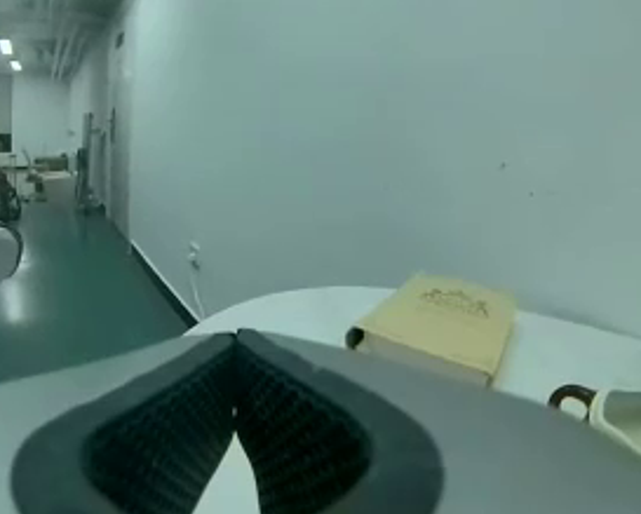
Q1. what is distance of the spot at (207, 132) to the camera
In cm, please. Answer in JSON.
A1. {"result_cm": 130.5}

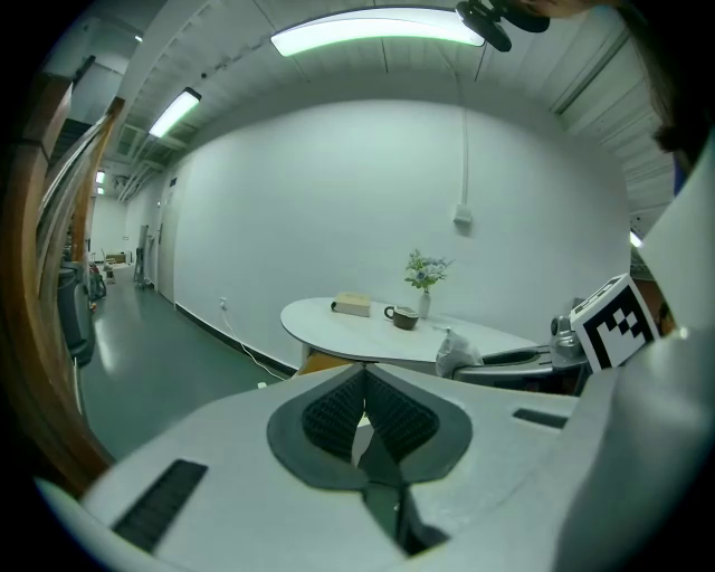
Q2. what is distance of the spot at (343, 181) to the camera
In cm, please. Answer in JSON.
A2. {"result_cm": 95.2}

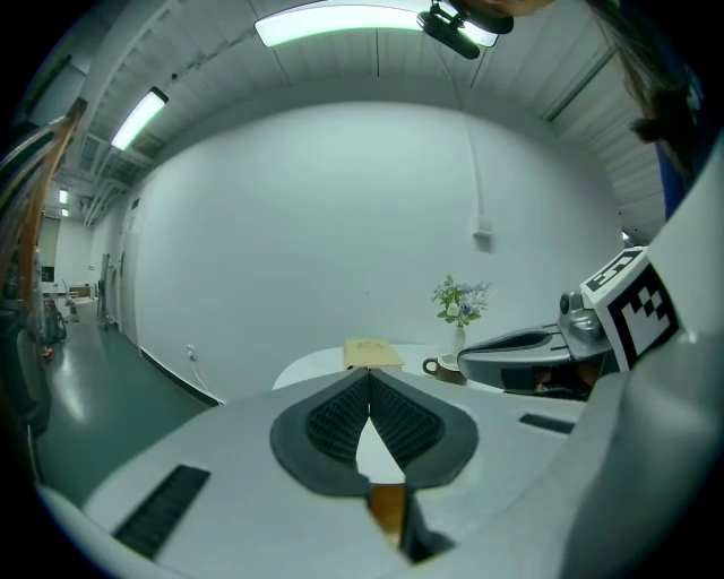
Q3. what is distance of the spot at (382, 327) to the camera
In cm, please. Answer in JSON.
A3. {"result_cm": 75.5}

